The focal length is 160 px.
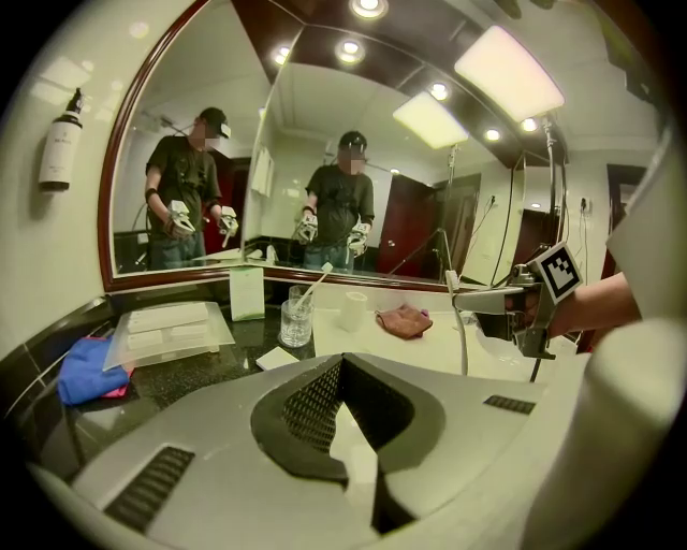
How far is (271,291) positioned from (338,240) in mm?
753

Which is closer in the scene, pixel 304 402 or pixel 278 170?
pixel 304 402

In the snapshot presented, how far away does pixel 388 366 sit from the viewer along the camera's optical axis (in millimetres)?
84

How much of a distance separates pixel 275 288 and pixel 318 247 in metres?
0.714

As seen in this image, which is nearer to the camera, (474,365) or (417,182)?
(474,365)

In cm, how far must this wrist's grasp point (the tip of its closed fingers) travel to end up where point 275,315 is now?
42.4

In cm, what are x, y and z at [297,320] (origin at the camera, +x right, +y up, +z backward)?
(-9.2, -10.9, -34.5)

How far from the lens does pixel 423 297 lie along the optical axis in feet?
2.089

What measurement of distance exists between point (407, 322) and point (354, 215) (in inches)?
34.11

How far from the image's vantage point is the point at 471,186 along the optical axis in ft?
4.407

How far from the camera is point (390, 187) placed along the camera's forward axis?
1866 millimetres

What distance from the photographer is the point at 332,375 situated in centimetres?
8.3

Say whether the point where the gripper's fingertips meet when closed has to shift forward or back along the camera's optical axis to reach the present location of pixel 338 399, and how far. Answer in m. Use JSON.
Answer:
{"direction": "back", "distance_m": 0.022}

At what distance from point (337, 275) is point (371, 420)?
1.569 feet

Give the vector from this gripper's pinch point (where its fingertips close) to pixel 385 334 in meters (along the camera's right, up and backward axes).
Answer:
(0.136, -0.142, -0.363)

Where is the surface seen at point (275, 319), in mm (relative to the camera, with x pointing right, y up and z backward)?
(-190, -141, -450)

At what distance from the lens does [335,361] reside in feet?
0.302

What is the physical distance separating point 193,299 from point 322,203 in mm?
963

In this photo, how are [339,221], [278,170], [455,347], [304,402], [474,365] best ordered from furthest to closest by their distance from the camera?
[278,170] → [339,221] → [455,347] → [474,365] → [304,402]

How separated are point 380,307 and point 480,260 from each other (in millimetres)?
1340

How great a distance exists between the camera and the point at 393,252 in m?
1.972

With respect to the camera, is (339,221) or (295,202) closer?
(339,221)

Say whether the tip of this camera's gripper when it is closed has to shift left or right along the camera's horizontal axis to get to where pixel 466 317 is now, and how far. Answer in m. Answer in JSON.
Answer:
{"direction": "right", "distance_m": 0.622}

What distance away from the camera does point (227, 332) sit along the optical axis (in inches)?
11.89

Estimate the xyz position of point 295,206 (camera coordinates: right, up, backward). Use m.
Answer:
(-0.502, 0.750, -1.753)

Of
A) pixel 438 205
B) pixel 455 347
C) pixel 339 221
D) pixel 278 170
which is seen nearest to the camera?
pixel 455 347

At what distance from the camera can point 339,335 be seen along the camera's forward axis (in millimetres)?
435
